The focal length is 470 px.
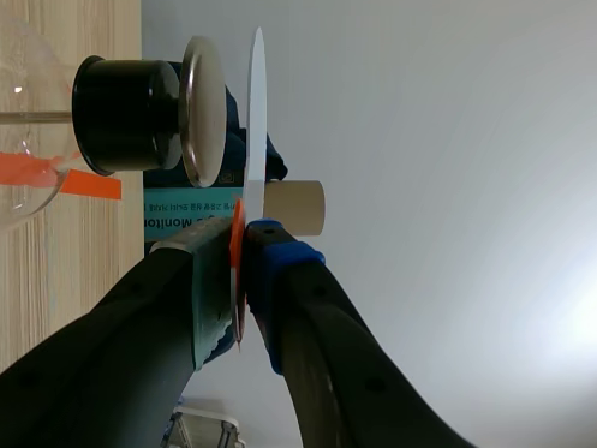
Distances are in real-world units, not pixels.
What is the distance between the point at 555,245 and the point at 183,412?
1.613 m

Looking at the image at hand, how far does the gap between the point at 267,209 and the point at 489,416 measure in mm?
1908

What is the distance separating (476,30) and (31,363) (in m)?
1.073

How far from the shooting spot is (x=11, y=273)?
28.7 centimetres

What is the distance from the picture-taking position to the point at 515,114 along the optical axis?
1080mm

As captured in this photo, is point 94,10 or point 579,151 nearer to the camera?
point 94,10

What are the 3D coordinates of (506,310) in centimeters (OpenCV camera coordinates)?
(68.5, 28.5, 155.9)

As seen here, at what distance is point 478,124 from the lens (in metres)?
1.101

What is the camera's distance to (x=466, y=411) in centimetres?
206.5

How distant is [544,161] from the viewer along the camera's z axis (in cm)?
115.8

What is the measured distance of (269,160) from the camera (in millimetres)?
666

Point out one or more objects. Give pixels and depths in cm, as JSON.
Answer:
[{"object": "round metal plate", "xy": [197, 112], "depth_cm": 14.1}]

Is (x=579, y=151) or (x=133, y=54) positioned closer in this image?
(x=133, y=54)

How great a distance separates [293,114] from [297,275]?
3.385 feet

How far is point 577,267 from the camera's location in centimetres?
140.2

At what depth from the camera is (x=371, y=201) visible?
1.258 meters

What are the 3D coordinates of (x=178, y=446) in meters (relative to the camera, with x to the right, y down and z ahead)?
(-0.581, 1.074, 2.238)

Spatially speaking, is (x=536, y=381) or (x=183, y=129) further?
(x=536, y=381)
